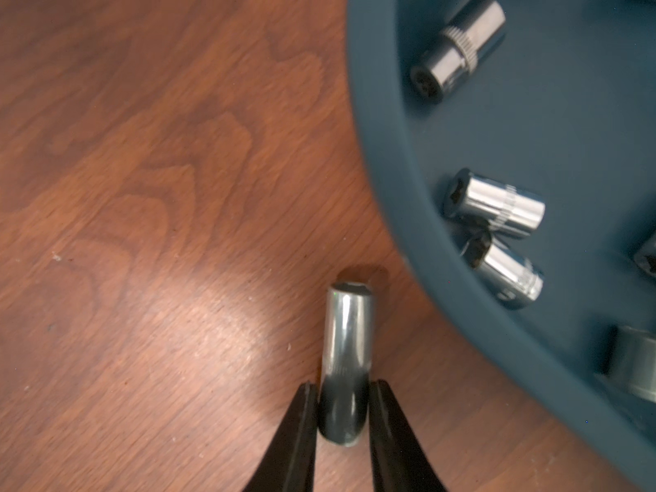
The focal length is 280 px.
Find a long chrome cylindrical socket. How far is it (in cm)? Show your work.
Location: (351, 303)
Edges: (322, 362), (370, 366)
Size in pixels = √((370 − 322)² + (366 − 362)²) = 48 px
Real size ≈ 1.5 cm
Distance = focal length × real size / size in pixels = 280 × 1.5 / 48 = 8.8 cm
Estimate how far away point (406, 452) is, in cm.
6.4
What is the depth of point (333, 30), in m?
0.09
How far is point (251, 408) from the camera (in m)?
0.10
